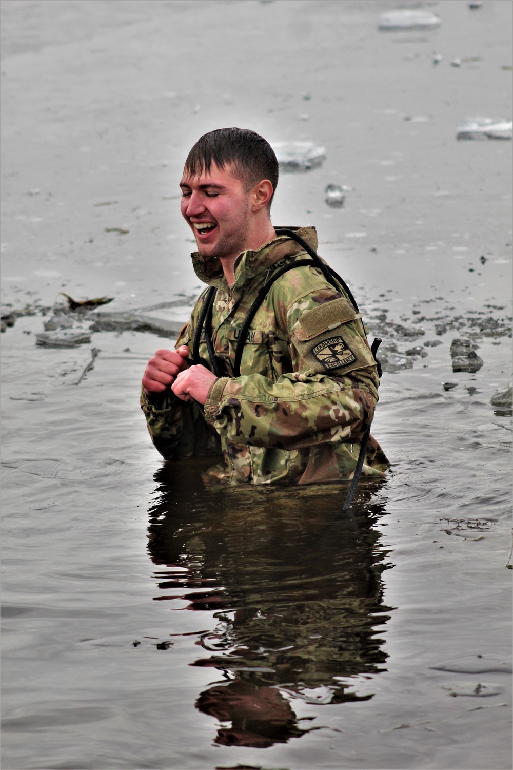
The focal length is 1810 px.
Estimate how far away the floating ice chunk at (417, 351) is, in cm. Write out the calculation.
Edge pixels: (405, 351), (427, 353)
True size ≈ 15.5 cm
Size in the image = √((427 − 405)² + (353 − 351)²) = 22 px
Distance = focal length × true size / size in the image = 1810 × 15.5 / 22 = 1275.2 cm
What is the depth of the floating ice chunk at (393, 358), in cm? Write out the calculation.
Edge pixels: (378, 358), (412, 358)
True size ≈ 23.0 cm
Size in the image = 412 − 378 = 34 px
Distance = focal length × true size / size in the image = 1810 × 23.0 / 34 = 1224.4 cm
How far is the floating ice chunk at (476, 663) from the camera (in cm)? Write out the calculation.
Edge pixels: (431, 666), (511, 665)
True size ≈ 22.8 cm
Size in the image = √((511 − 431)² + (666 − 665)²) = 80 px
Distance = focal length × true size / size in the image = 1810 × 22.8 / 80 = 515.9 cm
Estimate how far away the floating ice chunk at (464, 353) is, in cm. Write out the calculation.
Edge pixels: (466, 338), (466, 372)
True size ≈ 22.4 cm
Size in the image = 372 − 338 = 34 px
Distance = focal length × true size / size in the image = 1810 × 22.4 / 34 = 1192.5 cm
